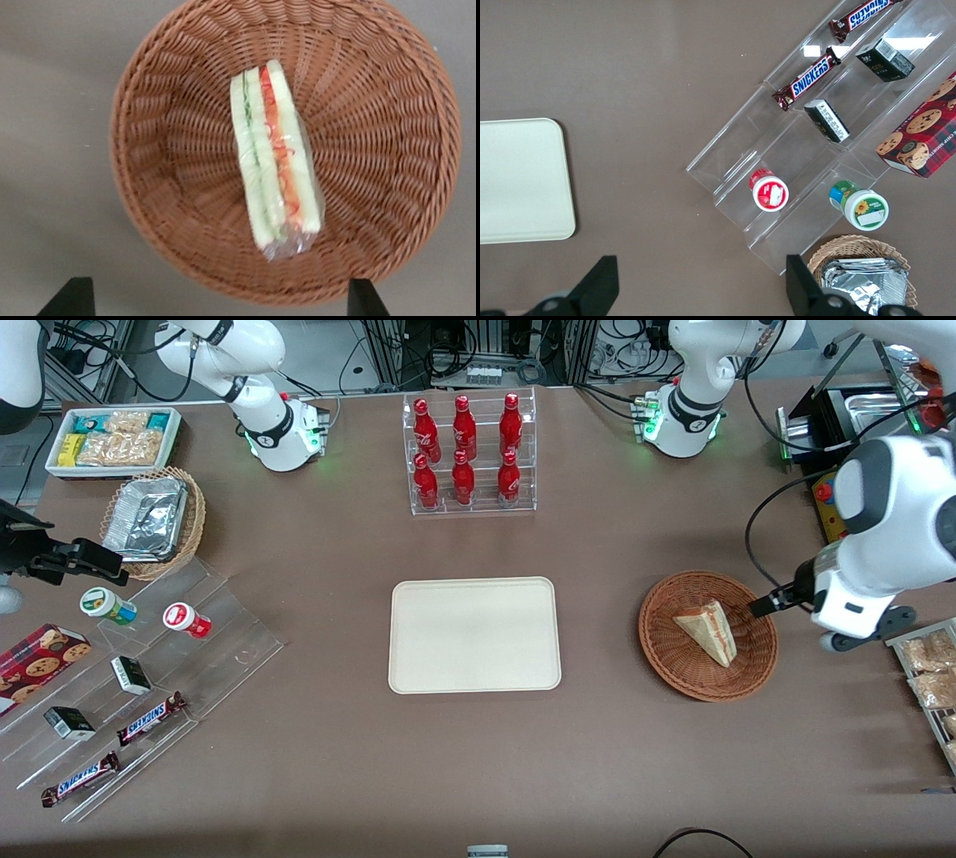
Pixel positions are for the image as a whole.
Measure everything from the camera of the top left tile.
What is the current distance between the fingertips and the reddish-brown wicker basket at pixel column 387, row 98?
27.5 centimeters
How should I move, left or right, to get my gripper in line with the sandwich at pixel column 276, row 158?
right
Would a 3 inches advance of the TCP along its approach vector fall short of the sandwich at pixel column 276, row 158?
yes
